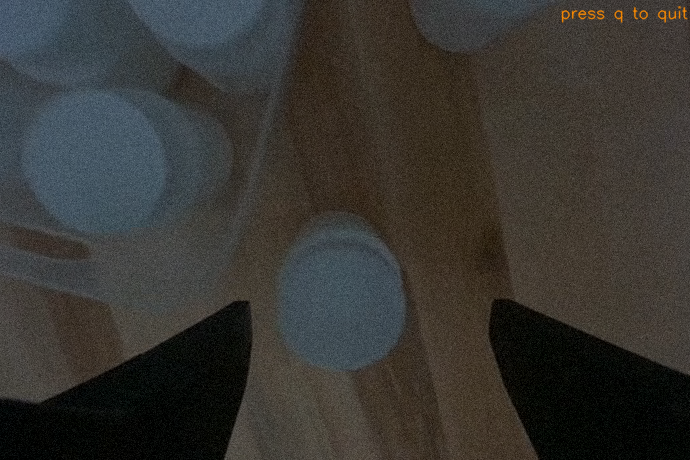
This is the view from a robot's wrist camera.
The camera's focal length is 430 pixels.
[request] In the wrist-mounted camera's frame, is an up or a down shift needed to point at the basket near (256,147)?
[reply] up
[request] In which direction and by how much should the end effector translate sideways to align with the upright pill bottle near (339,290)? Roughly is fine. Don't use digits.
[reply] left one centimetre
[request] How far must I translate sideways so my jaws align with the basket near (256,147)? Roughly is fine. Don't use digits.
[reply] left four centimetres
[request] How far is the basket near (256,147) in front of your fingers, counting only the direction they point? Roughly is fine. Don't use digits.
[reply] eight centimetres
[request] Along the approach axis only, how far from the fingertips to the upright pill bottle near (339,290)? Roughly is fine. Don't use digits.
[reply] one centimetre
